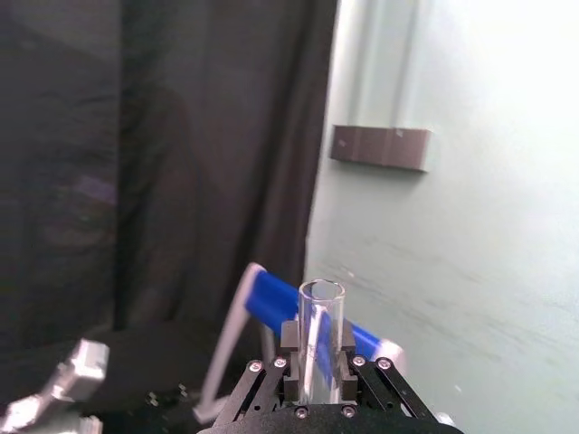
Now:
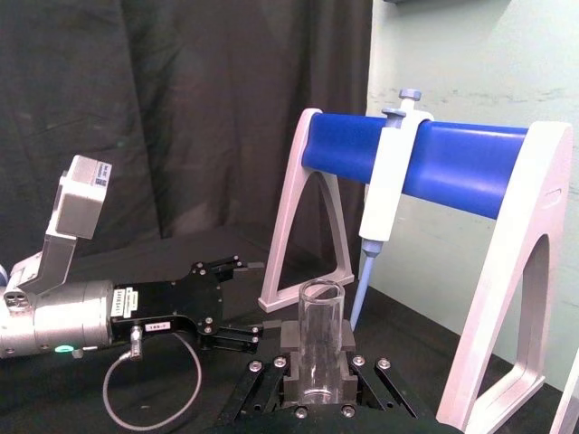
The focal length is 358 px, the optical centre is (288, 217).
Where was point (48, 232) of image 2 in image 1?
[54, 395]
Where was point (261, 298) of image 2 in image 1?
[197, 409]
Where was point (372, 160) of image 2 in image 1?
hidden
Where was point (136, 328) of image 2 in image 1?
out of view
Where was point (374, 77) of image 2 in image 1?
[319, 208]
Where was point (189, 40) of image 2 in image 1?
[170, 171]
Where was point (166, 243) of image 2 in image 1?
[119, 336]
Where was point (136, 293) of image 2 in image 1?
[101, 424]
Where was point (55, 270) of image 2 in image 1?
[50, 417]
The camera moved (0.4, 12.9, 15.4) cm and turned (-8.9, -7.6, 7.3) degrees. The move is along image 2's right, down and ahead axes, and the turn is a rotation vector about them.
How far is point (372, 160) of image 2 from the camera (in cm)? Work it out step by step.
Match in image 1: hidden, so can't triangulate
Depth ≈ 37.3 cm
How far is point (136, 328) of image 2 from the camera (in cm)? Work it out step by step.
Match in image 1: out of view, so can't triangulate
Depth ≈ 30.6 cm
